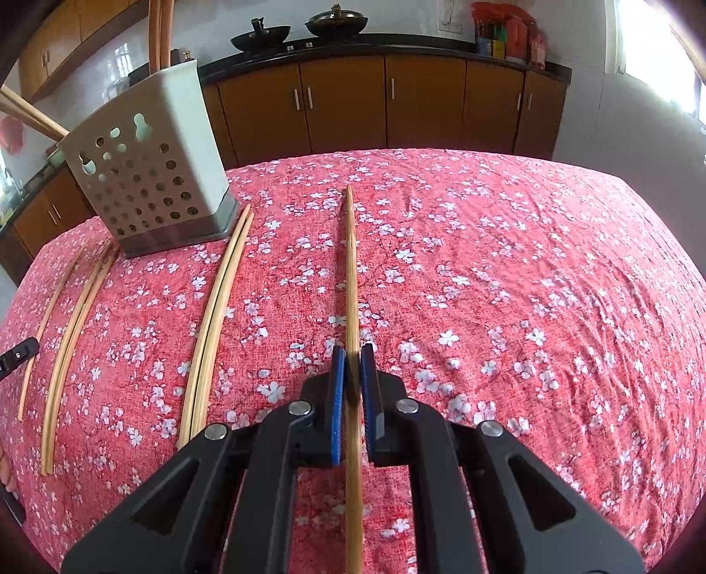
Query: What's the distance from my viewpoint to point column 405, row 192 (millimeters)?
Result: Its depth is about 232 mm.
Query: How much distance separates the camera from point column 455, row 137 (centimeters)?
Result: About 124.7 cm.
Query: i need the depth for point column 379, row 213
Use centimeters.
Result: 21.2 cm, roughly.
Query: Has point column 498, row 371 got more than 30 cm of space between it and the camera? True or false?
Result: False
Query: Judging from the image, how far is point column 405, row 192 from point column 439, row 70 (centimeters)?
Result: Roughly 124.9 cm.
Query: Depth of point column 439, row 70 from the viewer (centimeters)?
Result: 95.0 cm.
